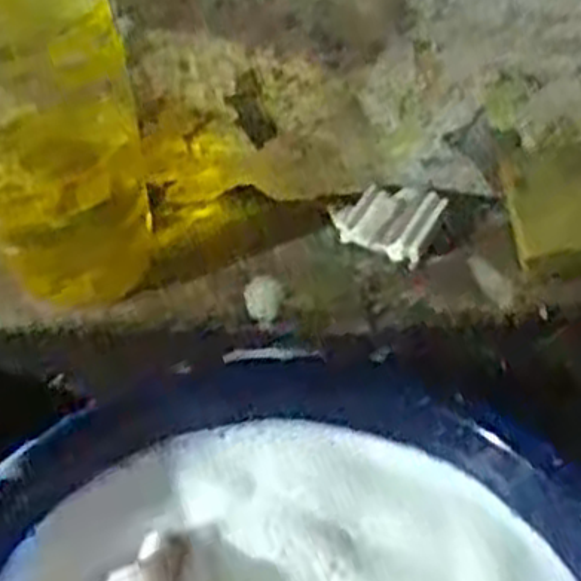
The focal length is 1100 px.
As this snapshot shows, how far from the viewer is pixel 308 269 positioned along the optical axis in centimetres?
64.7

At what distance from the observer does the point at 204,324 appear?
25.17 inches

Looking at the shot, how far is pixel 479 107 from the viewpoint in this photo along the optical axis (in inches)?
25.56

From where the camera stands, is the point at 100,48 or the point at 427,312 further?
the point at 427,312

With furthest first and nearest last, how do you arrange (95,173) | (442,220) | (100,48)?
(442,220), (95,173), (100,48)

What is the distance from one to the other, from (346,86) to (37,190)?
18.8cm

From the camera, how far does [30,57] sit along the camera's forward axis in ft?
1.798

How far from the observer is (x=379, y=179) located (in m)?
0.685

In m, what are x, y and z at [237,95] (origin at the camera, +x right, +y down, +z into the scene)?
(-0.031, -0.114, 0.635)

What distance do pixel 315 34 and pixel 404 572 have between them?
291mm

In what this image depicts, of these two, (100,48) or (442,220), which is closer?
(100,48)

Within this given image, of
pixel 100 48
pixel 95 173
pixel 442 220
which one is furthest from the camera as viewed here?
pixel 442 220

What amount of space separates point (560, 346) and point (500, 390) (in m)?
0.041

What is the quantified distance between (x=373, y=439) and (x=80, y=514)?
6.58 inches

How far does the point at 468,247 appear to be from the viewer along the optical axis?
0.664 metres

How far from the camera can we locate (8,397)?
61.6 cm

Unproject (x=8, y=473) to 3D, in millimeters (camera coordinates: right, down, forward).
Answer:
(-152, 99, 593)

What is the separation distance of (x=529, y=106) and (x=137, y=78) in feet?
0.749

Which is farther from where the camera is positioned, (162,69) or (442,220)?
(442,220)

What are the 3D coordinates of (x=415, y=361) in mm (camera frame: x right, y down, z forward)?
(71, 40, 641)

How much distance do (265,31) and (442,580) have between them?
30.3 cm

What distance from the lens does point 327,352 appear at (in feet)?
2.108

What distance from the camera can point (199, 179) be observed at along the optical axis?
0.676 meters
